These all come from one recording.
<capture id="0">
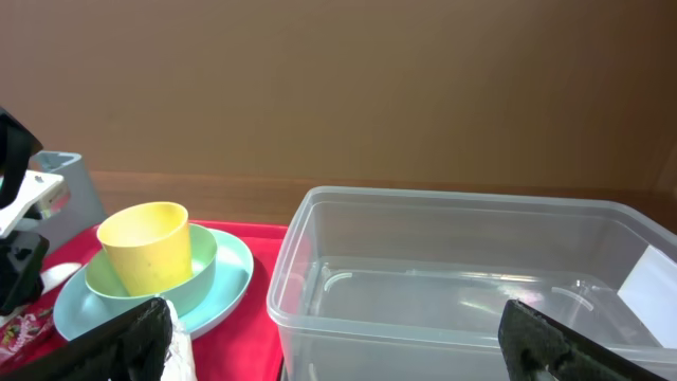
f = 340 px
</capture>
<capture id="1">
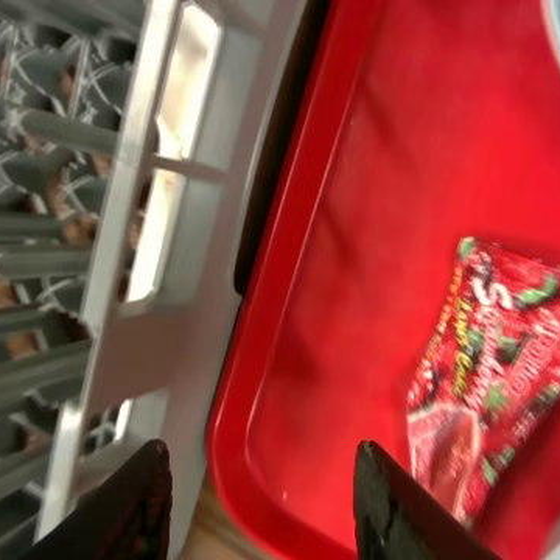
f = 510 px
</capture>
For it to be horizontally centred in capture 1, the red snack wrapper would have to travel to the left.
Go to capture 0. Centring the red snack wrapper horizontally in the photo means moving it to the right.
